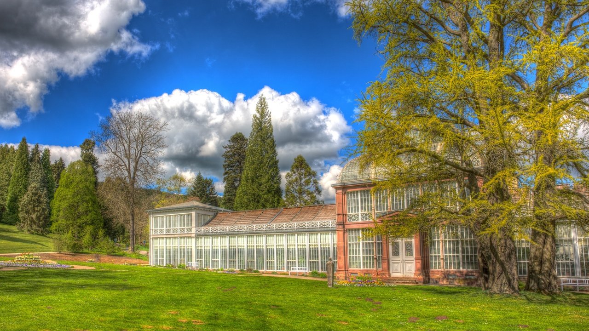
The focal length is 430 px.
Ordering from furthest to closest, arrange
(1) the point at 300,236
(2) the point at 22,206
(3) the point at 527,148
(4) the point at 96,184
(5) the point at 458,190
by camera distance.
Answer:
1. (4) the point at 96,184
2. (2) the point at 22,206
3. (1) the point at 300,236
4. (5) the point at 458,190
5. (3) the point at 527,148

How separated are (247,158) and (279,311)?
4153cm

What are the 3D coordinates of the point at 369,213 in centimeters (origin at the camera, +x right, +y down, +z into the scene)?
(467, 298, 2664)

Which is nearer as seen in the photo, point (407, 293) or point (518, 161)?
point (518, 161)

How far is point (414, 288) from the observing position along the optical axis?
68.0 feet

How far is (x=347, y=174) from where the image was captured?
27.6 meters

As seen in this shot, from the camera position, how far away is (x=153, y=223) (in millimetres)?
40469

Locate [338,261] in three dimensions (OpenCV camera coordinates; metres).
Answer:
(2.85, 6.20, 27.41)

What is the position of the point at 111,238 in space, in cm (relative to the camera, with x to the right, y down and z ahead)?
(-2667, 1067, 6200)

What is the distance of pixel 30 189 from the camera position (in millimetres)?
56812

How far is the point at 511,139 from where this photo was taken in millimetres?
14211

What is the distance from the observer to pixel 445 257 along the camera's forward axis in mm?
23891

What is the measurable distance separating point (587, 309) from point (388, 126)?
925 cm

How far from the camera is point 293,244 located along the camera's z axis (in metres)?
31.6

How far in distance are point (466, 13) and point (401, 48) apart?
3.07m

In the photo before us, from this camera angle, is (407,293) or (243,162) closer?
(407,293)

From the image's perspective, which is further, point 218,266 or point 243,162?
point 243,162

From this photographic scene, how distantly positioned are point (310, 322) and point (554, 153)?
9883 millimetres

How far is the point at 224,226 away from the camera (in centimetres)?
3612

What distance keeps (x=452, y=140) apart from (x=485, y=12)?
5135mm

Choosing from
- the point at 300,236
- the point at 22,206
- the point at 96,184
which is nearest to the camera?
the point at 300,236

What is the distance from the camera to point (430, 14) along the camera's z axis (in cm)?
1886

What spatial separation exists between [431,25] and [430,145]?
232 inches
